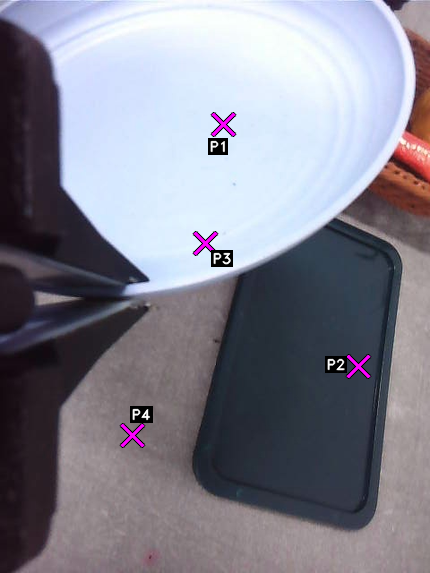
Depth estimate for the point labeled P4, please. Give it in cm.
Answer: Roughly 29.6 cm.
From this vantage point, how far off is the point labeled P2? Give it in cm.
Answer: Roughly 37.3 cm.
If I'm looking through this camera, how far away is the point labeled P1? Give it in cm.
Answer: Roughly 17.0 cm.
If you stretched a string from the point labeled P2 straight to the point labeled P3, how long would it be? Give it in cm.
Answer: Roughly 27.7 cm.
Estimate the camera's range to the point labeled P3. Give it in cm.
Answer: Roughly 14.5 cm.
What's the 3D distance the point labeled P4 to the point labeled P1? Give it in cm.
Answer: Roughly 22.5 cm.
